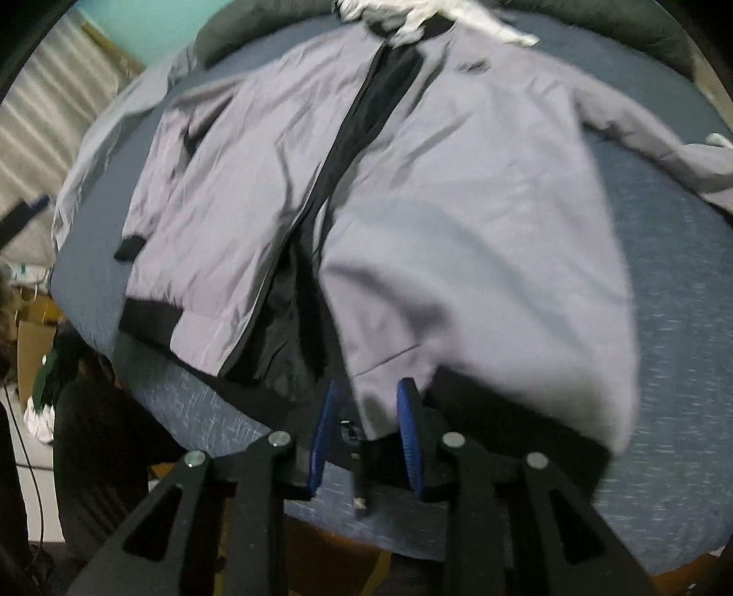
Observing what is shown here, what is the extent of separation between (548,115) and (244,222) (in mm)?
303

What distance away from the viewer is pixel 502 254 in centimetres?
15.6

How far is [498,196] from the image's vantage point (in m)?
0.17

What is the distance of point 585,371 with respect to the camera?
0.12m

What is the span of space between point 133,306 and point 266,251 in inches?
7.49

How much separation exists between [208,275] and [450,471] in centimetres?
22.4

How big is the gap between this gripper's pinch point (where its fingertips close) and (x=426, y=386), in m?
0.04

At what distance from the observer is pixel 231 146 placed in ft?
0.95

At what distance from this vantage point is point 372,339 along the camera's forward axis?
165mm

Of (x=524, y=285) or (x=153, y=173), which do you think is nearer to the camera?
(x=524, y=285)

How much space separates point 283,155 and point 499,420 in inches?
11.77

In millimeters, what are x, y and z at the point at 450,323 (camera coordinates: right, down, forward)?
(47, 5, 151)

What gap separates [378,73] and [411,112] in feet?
0.41

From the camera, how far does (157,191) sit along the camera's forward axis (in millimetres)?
318

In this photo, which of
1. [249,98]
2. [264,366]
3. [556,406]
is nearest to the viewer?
[556,406]

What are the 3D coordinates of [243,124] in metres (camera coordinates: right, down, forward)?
(-0.168, -0.261, 0.295)

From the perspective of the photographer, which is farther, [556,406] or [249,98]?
[249,98]

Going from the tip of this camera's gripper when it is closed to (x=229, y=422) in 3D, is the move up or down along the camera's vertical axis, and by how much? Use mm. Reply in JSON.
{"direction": "down", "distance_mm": 43}

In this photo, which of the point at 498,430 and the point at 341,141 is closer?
the point at 498,430

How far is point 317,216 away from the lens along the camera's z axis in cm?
20.5

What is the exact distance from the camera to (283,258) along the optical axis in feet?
0.67

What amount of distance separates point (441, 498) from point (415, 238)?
0.14 meters

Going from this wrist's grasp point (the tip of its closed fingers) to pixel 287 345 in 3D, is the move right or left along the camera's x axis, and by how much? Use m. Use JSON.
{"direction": "left", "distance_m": 0.053}

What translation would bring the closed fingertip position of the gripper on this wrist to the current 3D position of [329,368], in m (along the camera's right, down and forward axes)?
(-0.023, -0.003, 0.040)

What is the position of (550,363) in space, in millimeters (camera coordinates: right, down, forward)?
(103, 27, 130)

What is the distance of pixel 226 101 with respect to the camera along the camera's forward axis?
1.044 ft

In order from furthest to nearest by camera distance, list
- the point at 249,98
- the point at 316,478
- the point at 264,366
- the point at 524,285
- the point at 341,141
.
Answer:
the point at 249,98 → the point at 341,141 → the point at 264,366 → the point at 524,285 → the point at 316,478
